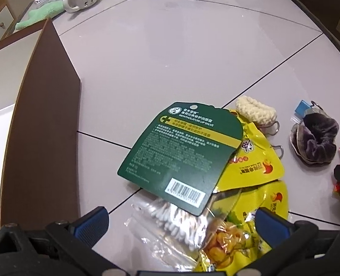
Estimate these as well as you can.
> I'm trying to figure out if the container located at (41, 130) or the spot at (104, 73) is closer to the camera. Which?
The container located at (41, 130), I think.
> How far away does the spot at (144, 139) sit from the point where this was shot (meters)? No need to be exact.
0.22 m or so.
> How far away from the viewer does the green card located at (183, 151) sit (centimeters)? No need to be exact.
21 cm or so.
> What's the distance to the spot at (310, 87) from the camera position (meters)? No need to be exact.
0.28 m from the camera.
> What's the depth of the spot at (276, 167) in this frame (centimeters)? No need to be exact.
Roughly 20 cm.
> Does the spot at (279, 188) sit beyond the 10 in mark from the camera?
No.
